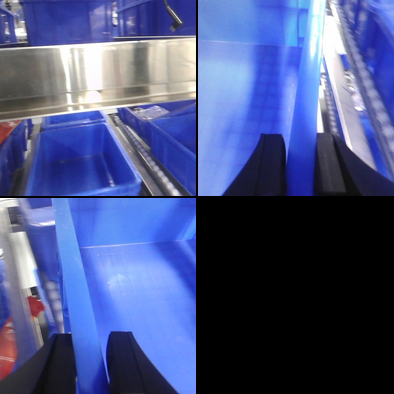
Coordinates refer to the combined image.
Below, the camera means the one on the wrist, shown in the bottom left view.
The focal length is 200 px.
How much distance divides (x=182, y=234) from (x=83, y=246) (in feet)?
0.654

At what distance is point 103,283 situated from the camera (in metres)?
0.338

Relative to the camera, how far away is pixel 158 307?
0.325m

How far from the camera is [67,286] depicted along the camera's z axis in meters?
0.145

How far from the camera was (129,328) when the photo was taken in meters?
0.297

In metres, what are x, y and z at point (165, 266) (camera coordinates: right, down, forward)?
(0.121, -0.055, 0.371)

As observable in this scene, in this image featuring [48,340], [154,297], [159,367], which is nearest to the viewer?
[48,340]

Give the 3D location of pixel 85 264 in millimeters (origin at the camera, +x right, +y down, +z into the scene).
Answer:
(-22, -56, 355)

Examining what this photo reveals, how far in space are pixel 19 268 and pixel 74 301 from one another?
1.408 ft

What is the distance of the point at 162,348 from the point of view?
0.290m

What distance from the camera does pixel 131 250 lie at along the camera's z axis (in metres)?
0.376

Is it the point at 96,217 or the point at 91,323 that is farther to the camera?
the point at 96,217

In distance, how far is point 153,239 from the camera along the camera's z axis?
393 mm

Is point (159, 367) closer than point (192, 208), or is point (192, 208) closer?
point (159, 367)

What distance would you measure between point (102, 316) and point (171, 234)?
0.221 metres

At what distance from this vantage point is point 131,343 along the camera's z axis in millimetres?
98

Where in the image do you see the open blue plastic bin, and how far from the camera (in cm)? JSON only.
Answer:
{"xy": [146, 288], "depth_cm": 34.3}

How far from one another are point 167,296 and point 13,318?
0.976 feet
